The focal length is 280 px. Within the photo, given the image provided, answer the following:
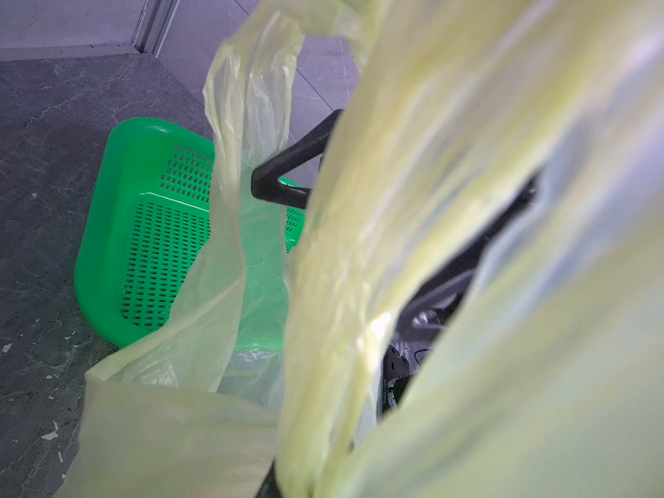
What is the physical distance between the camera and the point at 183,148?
1.153 ft

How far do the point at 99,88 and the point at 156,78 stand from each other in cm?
13.0

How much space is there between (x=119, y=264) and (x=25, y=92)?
246 mm

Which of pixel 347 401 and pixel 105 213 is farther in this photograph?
pixel 105 213

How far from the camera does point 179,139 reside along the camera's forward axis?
0.341 m

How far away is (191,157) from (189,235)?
0.330 feet

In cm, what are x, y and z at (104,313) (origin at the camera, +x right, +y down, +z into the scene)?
(-16.7, 4.4, 19.6)

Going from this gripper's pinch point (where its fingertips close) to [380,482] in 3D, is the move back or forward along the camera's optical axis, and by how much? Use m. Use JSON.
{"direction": "back", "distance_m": 0.042}

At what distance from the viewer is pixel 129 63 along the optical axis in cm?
46.9

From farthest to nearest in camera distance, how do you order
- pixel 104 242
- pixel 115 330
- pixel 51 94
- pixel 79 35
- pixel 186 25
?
pixel 186 25 → pixel 79 35 → pixel 51 94 → pixel 104 242 → pixel 115 330

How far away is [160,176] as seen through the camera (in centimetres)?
35.9

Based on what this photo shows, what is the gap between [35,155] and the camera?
292 millimetres

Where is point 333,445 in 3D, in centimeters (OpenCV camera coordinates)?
(0.0, 4.3, 6.7)

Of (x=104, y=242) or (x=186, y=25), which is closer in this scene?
(x=104, y=242)

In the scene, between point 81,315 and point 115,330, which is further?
point 81,315

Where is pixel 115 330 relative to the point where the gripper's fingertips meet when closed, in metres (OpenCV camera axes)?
(-0.152, 0.009, 0.099)

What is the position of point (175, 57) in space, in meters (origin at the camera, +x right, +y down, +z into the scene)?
(-0.326, -0.374, 0.548)

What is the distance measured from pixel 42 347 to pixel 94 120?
29.7 centimetres

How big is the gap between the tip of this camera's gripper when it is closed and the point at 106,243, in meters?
0.224

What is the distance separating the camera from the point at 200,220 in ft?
1.339

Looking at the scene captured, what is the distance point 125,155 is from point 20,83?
191 millimetres

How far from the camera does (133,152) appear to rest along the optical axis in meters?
0.308

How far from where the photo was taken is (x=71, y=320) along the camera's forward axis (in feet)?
0.824

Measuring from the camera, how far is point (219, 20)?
0.508 meters

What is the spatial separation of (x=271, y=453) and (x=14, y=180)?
0.373m

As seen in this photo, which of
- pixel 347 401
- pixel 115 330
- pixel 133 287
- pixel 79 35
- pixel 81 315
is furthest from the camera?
pixel 79 35
